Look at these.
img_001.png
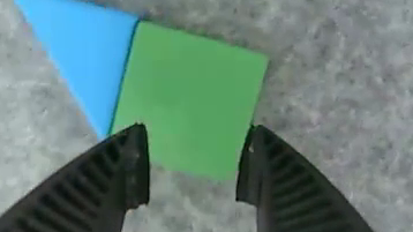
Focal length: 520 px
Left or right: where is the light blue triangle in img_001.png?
left
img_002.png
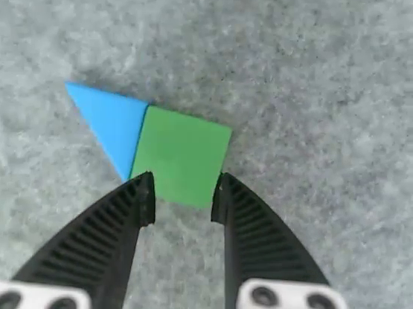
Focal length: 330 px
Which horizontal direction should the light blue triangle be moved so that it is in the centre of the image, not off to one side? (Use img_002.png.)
right
